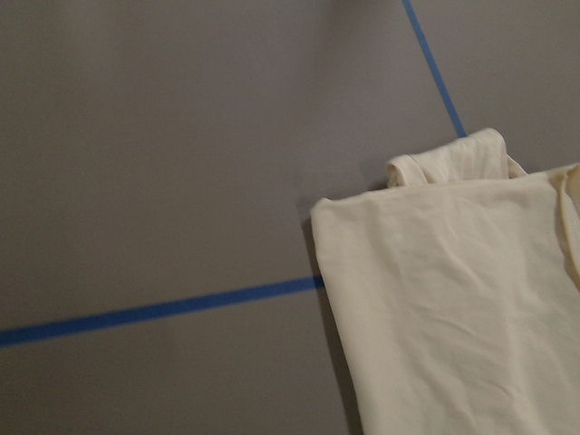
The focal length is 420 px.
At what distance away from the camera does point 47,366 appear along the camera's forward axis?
25.6cm

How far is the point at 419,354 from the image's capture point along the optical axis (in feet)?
1.002

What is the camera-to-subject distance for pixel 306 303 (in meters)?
0.309

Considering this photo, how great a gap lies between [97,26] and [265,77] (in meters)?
0.149

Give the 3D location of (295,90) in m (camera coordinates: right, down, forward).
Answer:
(0.005, -0.118, 0.382)

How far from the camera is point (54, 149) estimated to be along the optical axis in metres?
0.310

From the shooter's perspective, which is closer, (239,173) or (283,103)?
(239,173)

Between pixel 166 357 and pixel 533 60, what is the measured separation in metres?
0.490

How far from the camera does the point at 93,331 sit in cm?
27.0

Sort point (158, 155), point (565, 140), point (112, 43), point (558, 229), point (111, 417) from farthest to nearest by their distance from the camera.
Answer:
1. point (565, 140)
2. point (558, 229)
3. point (112, 43)
4. point (158, 155)
5. point (111, 417)

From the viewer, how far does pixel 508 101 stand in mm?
441

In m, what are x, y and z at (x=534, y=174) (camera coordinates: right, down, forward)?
(0.230, -0.043, 0.398)

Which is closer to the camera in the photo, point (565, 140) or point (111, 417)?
point (111, 417)

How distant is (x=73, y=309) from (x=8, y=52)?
0.707 ft

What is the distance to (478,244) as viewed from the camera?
35.2cm

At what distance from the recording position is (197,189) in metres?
0.323

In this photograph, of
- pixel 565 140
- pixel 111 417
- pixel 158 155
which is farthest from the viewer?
pixel 565 140

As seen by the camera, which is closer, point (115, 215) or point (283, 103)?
point (115, 215)

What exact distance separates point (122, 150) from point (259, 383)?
0.198 meters

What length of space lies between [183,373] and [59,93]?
0.233 meters

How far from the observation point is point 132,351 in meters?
0.271

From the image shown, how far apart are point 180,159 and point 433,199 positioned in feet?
0.678

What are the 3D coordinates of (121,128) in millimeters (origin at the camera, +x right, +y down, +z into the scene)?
(-131, -71, 328)
